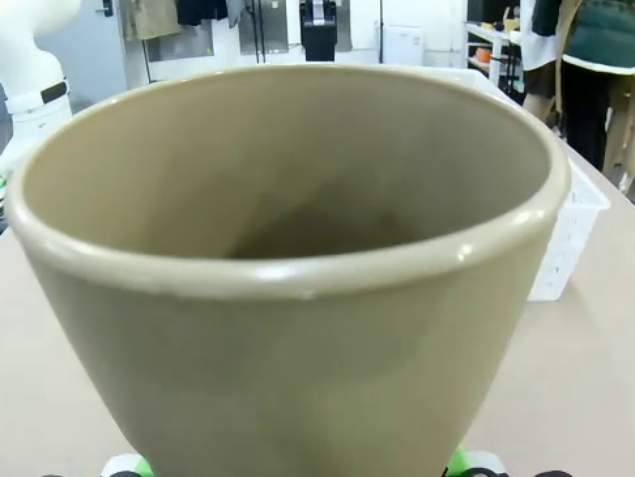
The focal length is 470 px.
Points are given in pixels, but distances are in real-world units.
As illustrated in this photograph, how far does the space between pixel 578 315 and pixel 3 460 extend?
0.34m

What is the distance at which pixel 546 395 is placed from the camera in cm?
21.4

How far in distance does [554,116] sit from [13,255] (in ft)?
7.60

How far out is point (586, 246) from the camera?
1.073 ft

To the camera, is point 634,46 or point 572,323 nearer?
point 572,323

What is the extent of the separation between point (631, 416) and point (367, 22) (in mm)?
3866

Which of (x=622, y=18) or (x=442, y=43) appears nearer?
(x=622, y=18)

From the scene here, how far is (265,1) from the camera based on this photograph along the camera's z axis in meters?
3.49

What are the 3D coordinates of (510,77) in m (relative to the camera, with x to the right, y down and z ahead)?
(1.137, -0.958, 2.543)

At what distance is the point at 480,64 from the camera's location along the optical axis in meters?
2.81

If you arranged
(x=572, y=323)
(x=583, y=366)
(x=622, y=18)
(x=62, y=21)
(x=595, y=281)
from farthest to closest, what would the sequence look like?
(x=622, y=18), (x=62, y=21), (x=595, y=281), (x=572, y=323), (x=583, y=366)

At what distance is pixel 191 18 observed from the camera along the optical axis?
3.43m

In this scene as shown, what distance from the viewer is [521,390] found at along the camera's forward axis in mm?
218

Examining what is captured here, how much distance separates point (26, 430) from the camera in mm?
197

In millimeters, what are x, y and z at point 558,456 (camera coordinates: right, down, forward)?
(112, 98, 182)

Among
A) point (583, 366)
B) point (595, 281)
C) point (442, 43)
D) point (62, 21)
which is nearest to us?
point (583, 366)

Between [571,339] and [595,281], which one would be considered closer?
[571,339]

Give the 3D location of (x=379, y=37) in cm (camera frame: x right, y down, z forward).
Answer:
(51.3, -164.4, 362.3)

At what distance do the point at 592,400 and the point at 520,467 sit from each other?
0.06 metres

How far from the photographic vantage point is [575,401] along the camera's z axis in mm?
208

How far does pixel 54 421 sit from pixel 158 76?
13.354 ft

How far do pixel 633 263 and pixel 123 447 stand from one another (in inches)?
14.19

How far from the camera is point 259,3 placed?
3.49m
